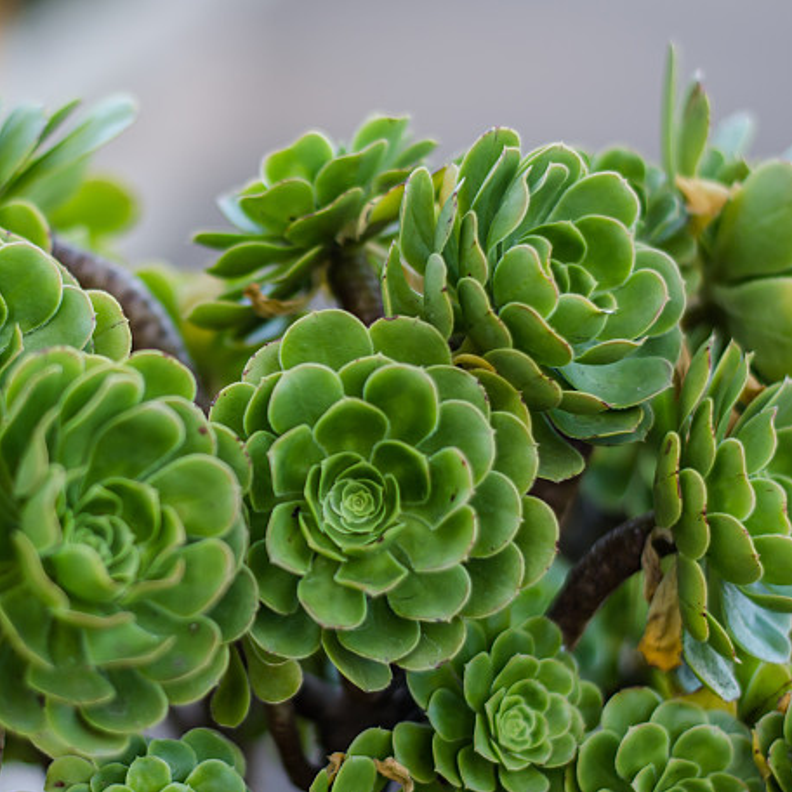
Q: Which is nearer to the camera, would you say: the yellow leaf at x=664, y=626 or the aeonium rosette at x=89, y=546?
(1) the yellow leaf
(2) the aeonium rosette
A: (2) the aeonium rosette
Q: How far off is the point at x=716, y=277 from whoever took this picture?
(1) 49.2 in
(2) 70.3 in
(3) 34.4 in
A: (3) 34.4 in
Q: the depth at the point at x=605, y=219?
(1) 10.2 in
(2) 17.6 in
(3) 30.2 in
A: (3) 30.2 in
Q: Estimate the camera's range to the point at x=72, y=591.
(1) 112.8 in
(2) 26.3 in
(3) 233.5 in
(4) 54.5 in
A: (2) 26.3 in
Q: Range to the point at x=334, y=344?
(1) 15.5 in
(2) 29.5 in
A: (2) 29.5 in
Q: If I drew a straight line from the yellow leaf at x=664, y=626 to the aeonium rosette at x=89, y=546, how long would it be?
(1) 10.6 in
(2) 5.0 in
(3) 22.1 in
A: (1) 10.6 in
